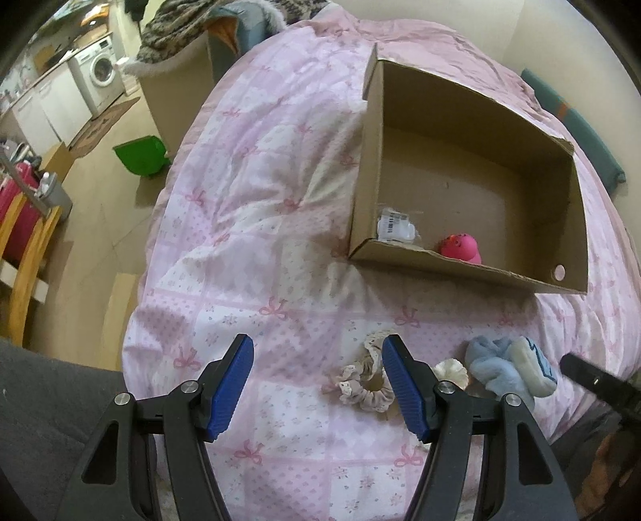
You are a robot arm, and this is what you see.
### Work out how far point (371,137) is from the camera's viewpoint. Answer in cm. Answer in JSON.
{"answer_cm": 18.2}

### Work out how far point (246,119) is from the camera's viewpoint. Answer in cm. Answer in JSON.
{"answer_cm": 27.8}

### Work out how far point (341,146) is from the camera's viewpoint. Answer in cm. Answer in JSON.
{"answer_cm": 29.9}

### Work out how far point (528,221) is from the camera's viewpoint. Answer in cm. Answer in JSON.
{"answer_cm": 25.4}

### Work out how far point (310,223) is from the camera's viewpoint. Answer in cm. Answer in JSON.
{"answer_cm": 24.4}

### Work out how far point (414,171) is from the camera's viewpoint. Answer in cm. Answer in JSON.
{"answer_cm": 25.9}

